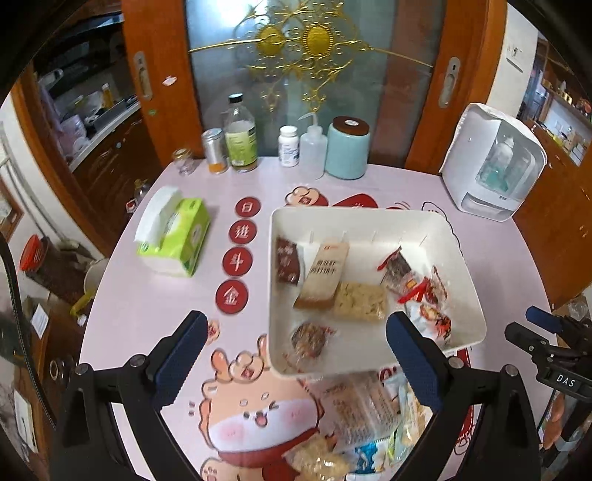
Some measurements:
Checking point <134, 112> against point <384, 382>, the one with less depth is point <384, 382>.
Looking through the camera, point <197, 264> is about 384 millimeters away.
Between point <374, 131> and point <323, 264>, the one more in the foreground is point <323, 264>.
